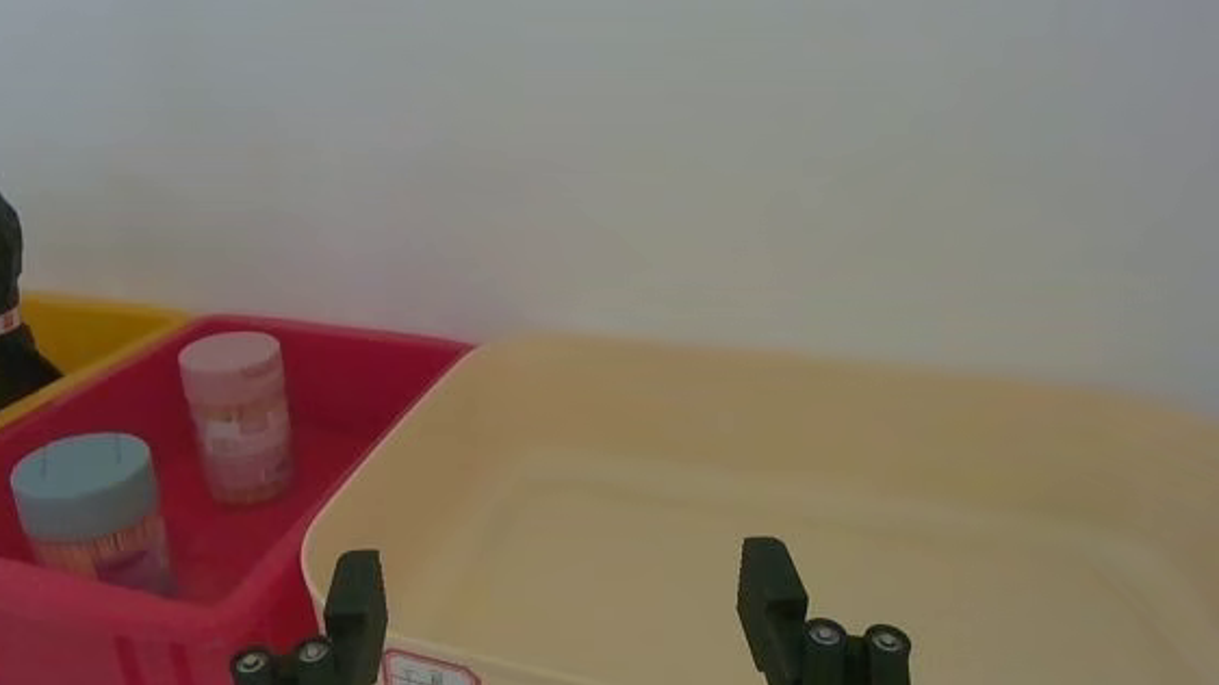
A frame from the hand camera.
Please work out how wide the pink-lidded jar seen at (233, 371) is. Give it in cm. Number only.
4.5
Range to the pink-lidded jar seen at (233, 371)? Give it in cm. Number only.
41.2
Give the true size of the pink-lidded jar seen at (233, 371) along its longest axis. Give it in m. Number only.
0.087
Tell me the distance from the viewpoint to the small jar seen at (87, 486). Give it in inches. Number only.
12.3
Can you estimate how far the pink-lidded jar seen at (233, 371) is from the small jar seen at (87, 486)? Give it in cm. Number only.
11.1
